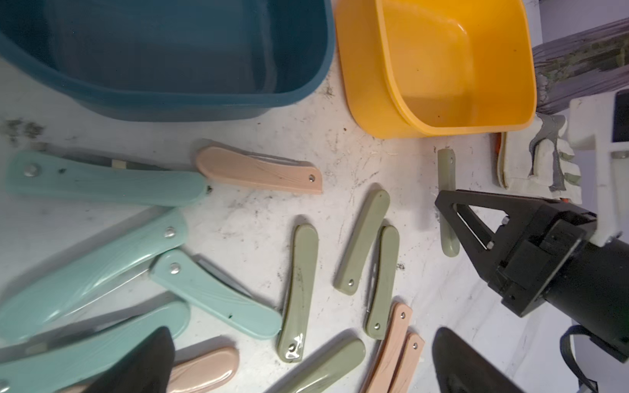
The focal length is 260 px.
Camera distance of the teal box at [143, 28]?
around 163 mm
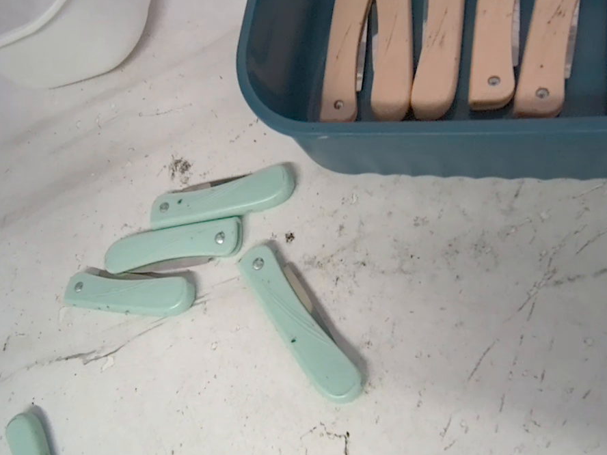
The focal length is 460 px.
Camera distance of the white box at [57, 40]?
around 326 mm
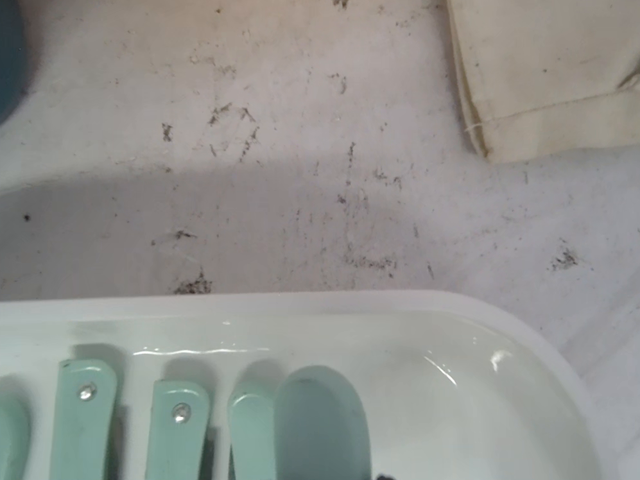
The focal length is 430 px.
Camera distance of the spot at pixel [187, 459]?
around 167 mm
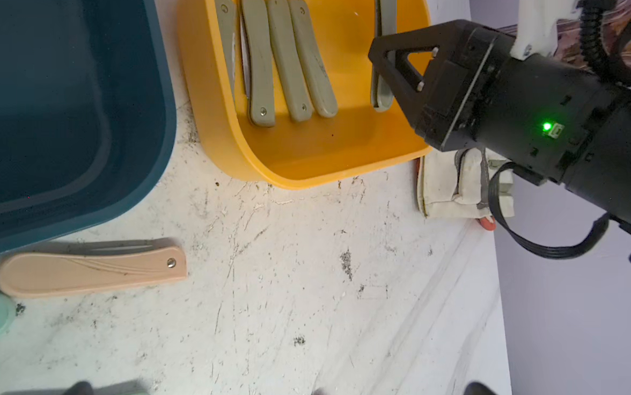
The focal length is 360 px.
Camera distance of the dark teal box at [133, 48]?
around 178 mm
